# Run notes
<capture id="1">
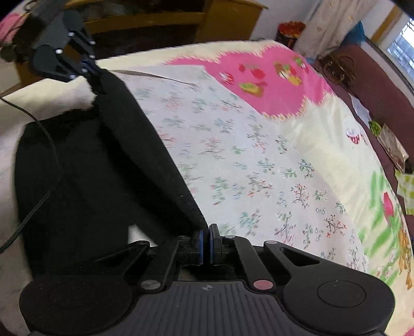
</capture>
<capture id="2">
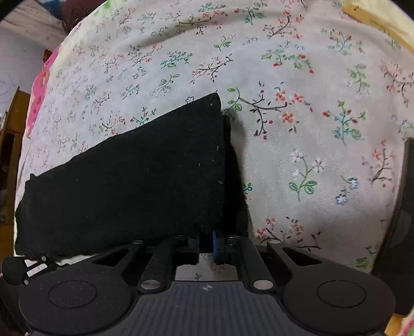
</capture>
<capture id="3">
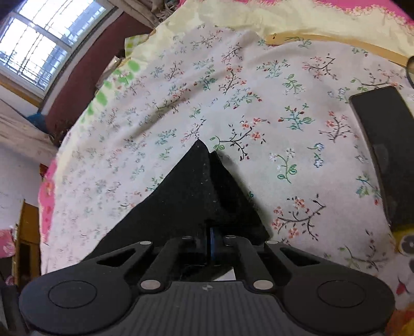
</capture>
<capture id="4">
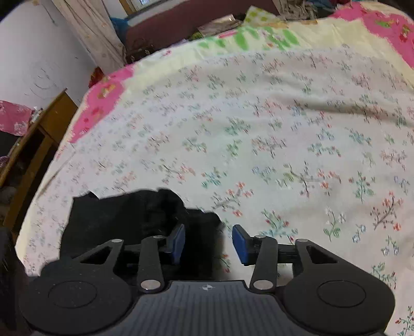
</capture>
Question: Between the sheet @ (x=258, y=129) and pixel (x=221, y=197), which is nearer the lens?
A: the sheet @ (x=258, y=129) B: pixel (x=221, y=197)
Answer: B

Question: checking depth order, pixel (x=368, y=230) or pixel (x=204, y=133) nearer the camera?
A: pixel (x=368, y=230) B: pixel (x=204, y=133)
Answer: A

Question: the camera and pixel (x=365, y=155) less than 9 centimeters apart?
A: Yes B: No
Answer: B

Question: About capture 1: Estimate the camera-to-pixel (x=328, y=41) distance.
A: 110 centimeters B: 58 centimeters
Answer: A

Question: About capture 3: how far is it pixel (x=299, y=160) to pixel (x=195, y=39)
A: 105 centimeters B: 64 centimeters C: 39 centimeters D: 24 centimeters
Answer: C

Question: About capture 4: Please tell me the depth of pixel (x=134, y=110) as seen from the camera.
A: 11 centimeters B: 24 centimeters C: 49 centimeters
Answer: C

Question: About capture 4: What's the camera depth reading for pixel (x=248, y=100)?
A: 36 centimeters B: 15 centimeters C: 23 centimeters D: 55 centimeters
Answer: A

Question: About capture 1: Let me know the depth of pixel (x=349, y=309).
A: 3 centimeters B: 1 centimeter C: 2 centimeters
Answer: A

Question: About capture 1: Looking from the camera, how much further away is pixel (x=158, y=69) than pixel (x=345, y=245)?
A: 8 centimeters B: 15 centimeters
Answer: A

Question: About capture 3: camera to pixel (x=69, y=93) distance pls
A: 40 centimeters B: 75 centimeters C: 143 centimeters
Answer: C

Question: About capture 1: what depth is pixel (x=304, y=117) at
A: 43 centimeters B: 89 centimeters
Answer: A

